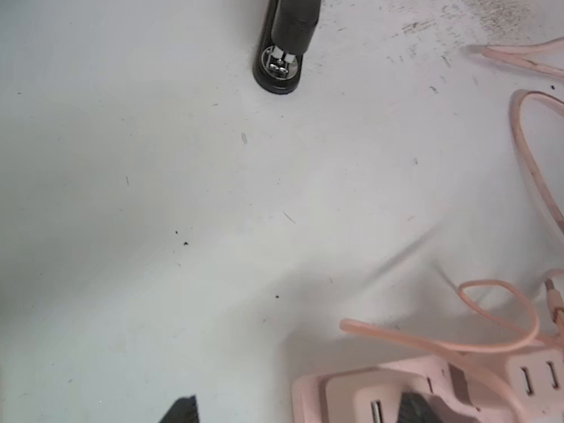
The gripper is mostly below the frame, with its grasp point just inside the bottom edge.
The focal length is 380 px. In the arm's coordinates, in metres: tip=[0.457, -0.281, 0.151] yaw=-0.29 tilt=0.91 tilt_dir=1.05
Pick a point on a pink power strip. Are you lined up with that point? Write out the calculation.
Pink power strip: pixel (534, 367)
Spot straight below the gripper: (233, 393)
Error right in the image: about 0.145 m
Error up in the image: about 0.012 m
Image right, in the arm's axes = (cos(yaw), sin(yaw)) = (cos(-0.29), sin(-0.29)) = (0.958, -0.286)
Image up, in the arm's axes = (-sin(yaw), cos(yaw)) = (0.286, 0.958)
Move = error right * image right + error up * image up = 0.145 * (0.958, -0.286) + 0.012 * (0.286, 0.958) = (0.142, -0.030) m
Goal = tip + move = (0.457, -0.281) + (0.142, -0.030) = (0.599, -0.311) m
Length of the move = sqrt(0.142^2 + (-0.030)^2) = 0.145 m
Lined up (within 0.02 m)? 0.145 >= 0.02, so no
